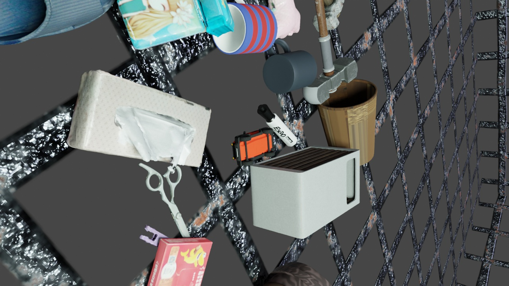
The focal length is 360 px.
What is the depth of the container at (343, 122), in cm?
83.4
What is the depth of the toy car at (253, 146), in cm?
63.2
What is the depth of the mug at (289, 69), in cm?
68.2
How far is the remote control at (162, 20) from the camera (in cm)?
48.4
